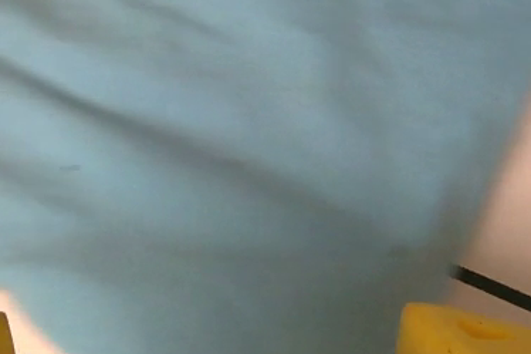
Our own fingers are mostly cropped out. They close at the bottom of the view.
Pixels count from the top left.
The lateral offset of the blue cloth @ x=205, y=114 from the gripper fingertips is 3 millimetres to the right.
